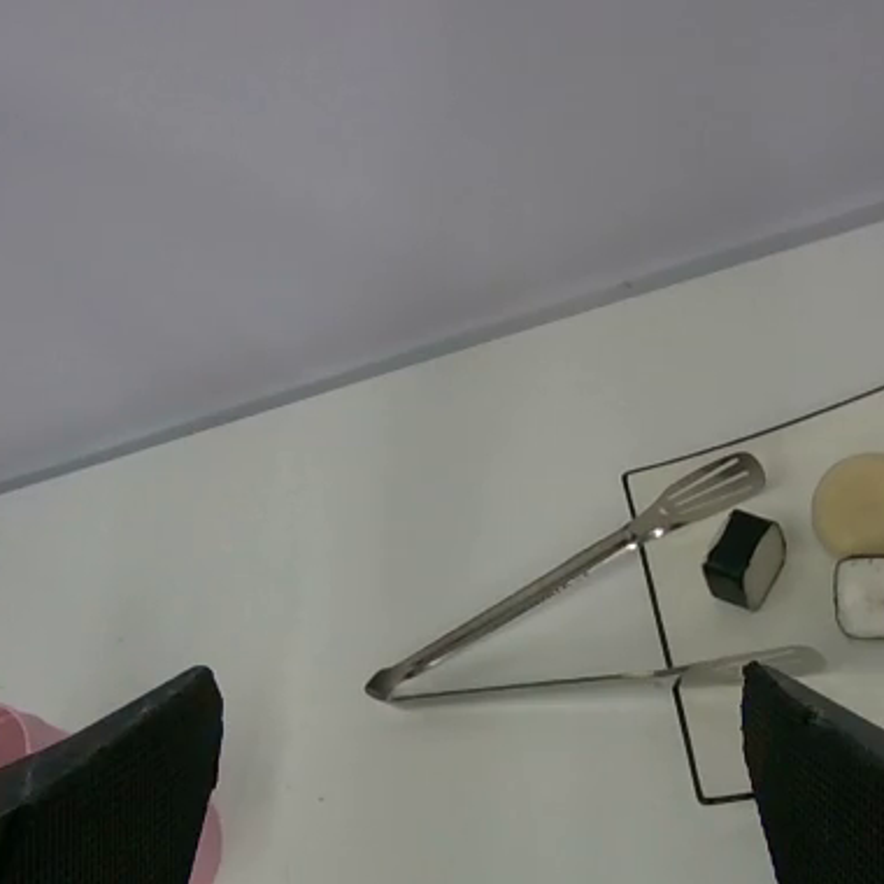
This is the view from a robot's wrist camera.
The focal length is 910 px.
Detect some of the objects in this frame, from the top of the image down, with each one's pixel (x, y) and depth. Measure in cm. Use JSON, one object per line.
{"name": "metal tongs", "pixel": [715, 487], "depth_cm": 54.9}
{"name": "sushi roll", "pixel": [745, 561], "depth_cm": 47.0}

